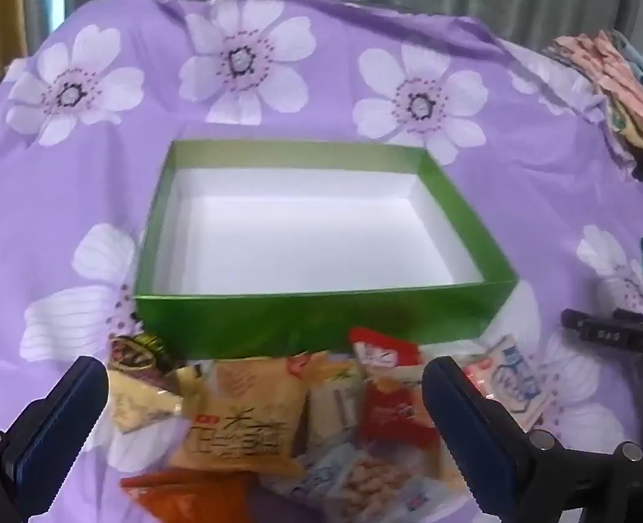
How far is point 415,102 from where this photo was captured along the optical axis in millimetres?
567

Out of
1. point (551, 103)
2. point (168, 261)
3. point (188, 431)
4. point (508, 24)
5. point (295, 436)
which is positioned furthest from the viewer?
point (508, 24)

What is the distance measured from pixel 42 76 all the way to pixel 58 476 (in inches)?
25.51

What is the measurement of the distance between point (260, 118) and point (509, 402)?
20.25 inches

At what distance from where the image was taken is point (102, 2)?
0.465m

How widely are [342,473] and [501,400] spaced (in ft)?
0.420

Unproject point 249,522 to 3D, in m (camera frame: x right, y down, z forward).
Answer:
(-0.028, 0.121, 0.143)

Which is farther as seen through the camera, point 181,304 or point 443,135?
point 443,135

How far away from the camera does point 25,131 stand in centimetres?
39.1

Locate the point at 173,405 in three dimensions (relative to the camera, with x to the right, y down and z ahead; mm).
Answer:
(-74, 76, 175)

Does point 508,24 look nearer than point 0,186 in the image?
No

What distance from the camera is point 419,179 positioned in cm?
40.7

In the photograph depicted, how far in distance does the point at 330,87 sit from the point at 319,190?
9.64 inches

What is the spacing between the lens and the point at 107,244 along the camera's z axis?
0.964 feet

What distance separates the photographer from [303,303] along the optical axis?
22.2 centimetres

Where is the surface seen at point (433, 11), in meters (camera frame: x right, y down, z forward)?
(0.345, -0.693, 0.871)

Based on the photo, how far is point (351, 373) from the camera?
24.0 centimetres

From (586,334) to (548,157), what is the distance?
1.286 feet

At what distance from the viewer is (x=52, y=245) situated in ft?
0.947

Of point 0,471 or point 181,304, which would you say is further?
point 181,304

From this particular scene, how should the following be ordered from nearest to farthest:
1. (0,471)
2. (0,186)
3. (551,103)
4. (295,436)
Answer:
(0,471) < (295,436) < (0,186) < (551,103)

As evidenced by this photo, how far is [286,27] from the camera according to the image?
504mm

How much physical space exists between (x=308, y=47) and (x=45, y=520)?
0.633m
